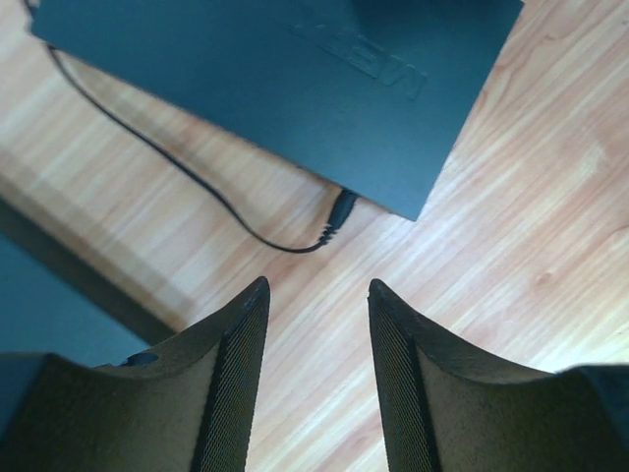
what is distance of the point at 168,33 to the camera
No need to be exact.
~5in

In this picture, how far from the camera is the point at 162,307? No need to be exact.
~7in

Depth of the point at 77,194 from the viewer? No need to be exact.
~6in

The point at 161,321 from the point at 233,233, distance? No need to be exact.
~2in

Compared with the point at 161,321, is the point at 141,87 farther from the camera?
No

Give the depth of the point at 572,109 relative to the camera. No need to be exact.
~8in

